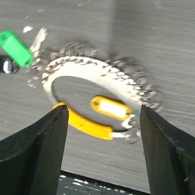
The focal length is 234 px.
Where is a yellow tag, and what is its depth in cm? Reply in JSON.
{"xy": [110, 107], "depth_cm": 26.9}
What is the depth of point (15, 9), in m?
0.252
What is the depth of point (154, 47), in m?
0.239
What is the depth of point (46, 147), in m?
0.095
